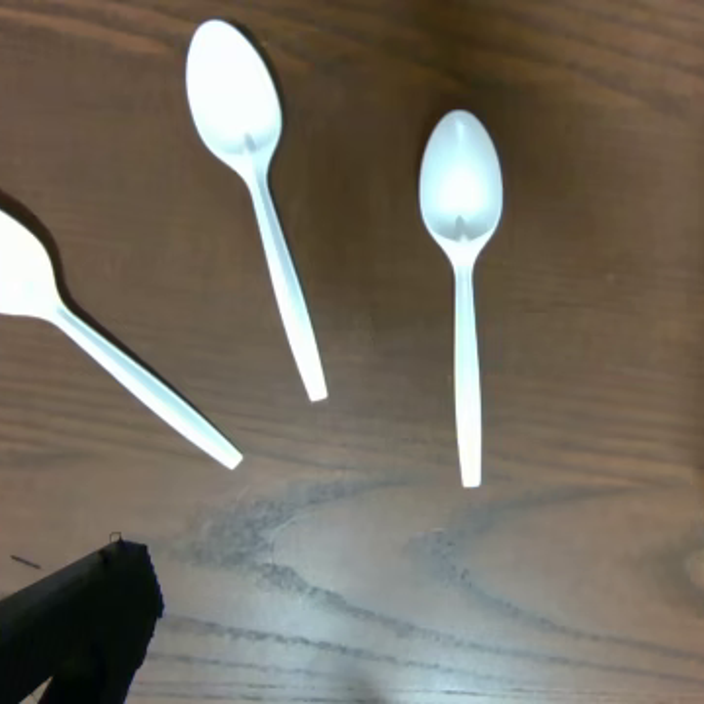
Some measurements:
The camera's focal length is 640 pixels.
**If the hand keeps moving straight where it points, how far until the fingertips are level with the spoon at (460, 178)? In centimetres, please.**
22.2 cm

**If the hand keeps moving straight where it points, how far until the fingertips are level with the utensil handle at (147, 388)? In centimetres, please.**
17.4 cm

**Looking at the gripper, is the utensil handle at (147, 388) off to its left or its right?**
left

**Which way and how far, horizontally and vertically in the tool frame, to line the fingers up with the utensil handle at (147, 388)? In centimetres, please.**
13.1 cm left, 6.5 cm down

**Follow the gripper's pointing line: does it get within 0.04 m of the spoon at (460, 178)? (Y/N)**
Y

